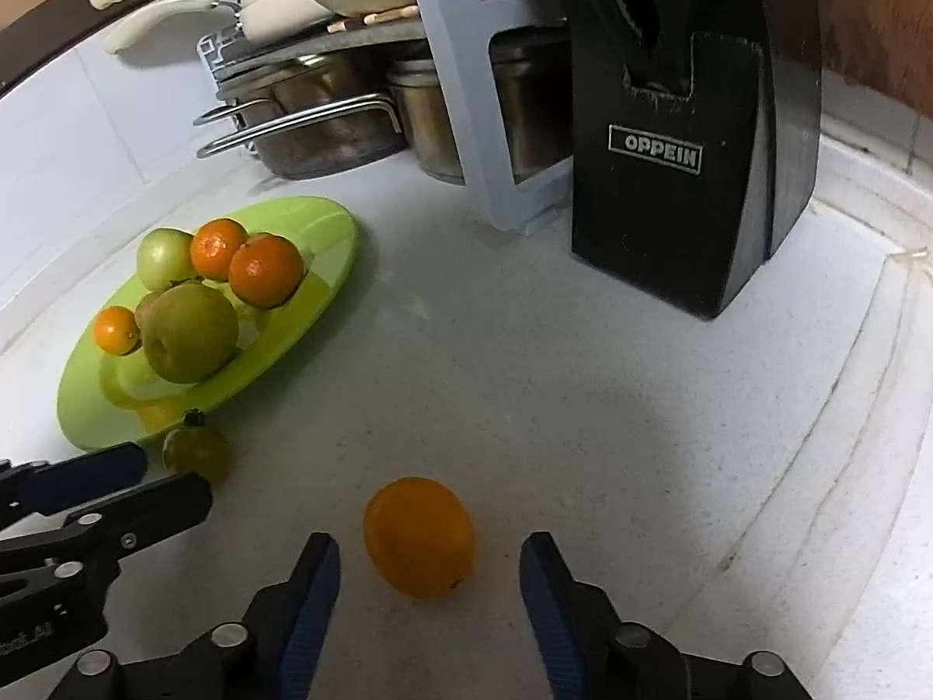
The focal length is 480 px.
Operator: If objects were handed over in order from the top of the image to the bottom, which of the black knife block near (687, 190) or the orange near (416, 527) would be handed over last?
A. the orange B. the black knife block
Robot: A
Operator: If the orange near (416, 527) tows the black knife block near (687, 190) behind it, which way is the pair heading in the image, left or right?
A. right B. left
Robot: B
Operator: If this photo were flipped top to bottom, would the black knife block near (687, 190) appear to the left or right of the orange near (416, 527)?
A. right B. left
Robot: A
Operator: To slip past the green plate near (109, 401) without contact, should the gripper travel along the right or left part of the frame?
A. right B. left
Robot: A
